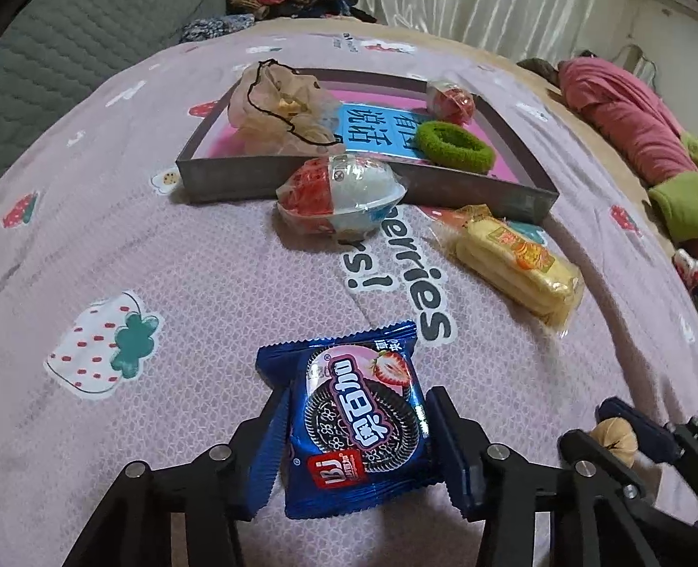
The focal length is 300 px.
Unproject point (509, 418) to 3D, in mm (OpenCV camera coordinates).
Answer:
(76, 62, 119)

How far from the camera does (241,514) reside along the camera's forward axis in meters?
0.06

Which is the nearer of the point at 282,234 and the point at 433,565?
the point at 433,565

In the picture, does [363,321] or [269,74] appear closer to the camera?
[363,321]

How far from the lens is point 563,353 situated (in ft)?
0.46

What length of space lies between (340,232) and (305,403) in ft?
0.34

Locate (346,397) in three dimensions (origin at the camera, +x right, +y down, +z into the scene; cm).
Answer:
(-0.1, 4.1, 10.5)

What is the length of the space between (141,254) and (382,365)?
161 mm

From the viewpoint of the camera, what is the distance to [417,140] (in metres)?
0.26

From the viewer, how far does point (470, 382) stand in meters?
0.13

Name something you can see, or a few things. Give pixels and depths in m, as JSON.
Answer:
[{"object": "glossy blue cookie packet", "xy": [358, 420], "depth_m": 0.100}]

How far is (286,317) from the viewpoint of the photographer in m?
0.15

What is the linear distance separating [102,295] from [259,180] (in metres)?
0.13

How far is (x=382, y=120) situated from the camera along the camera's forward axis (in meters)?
0.29

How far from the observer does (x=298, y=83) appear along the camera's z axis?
217 mm

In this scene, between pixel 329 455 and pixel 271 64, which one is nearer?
pixel 329 455

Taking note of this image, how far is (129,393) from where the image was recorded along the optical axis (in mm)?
110

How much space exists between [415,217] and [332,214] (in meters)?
0.07
